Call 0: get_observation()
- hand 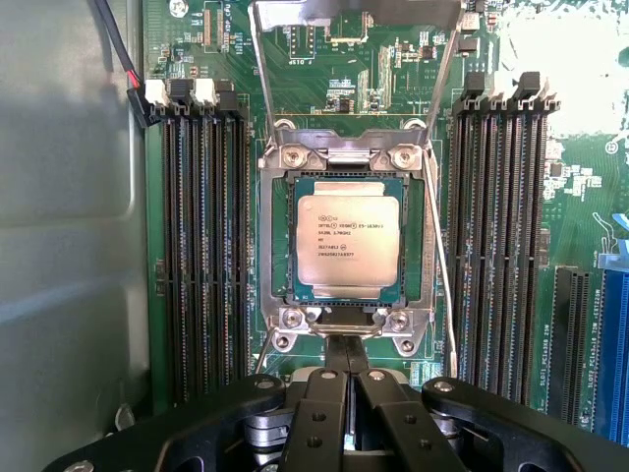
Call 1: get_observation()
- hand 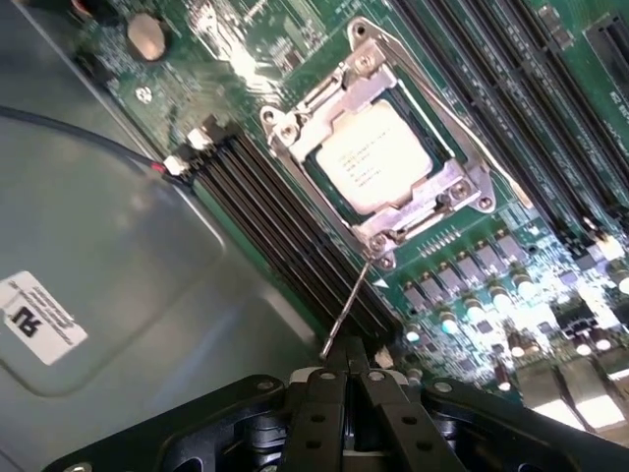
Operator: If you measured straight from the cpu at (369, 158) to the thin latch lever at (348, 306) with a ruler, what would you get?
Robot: 3.3 inches
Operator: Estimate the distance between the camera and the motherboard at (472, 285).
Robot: 7.6 inches
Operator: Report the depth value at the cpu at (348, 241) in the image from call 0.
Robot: 6.4 inches
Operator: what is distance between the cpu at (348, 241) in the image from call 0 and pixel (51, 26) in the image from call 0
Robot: 4.9 inches
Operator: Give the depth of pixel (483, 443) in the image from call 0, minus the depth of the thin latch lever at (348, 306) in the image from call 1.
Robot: -4.8 inches
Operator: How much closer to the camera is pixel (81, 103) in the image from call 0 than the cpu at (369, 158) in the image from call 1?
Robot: 1.6 inches
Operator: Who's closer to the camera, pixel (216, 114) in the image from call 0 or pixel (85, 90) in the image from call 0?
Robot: Pixel (85, 90) in the image from call 0
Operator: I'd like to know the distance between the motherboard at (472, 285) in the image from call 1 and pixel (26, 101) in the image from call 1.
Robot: 8.7 inches
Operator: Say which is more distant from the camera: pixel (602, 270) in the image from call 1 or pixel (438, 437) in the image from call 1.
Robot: Pixel (602, 270) in the image from call 1
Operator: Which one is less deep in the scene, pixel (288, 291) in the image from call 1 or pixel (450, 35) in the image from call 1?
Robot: Pixel (450, 35) in the image from call 1
